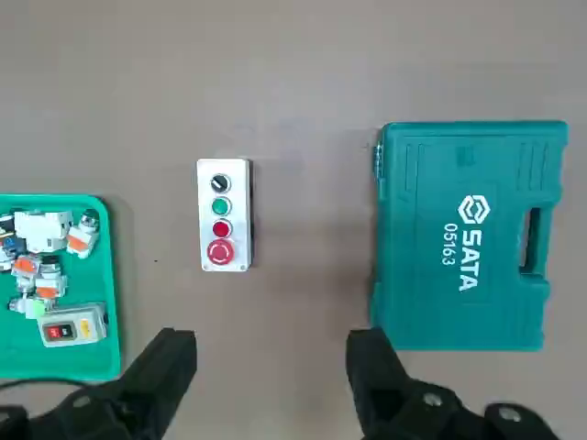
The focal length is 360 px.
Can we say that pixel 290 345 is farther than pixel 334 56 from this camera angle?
Yes

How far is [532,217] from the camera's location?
0.54m

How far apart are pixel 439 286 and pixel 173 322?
45.3 cm

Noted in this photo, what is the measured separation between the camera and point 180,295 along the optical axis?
625 millimetres

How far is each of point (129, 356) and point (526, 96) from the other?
80.2 cm

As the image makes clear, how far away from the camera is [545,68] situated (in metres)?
0.53

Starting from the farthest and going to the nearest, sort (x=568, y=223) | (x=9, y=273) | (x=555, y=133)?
(x=9, y=273), (x=568, y=223), (x=555, y=133)

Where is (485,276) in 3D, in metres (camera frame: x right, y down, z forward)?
(0.279, 0.078, 0.520)

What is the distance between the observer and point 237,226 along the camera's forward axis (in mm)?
527

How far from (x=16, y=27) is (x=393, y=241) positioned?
2.207ft

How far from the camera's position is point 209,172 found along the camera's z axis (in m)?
0.52

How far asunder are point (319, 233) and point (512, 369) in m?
0.42

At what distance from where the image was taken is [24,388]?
0.67 m

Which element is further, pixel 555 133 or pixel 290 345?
pixel 290 345

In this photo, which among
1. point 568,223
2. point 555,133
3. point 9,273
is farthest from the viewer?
point 9,273

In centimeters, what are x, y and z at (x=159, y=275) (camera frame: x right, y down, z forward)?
(-24.0, 9.1, 62.0)

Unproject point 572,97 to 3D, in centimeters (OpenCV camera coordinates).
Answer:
(42.3, -19.4, 53.9)

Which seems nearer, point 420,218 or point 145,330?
point 420,218

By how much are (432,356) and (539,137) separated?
15.41 inches

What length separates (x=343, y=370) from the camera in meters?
0.63

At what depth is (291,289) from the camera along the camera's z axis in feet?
2.01

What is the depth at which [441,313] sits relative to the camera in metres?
0.53

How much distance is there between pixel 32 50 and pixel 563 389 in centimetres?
106.2
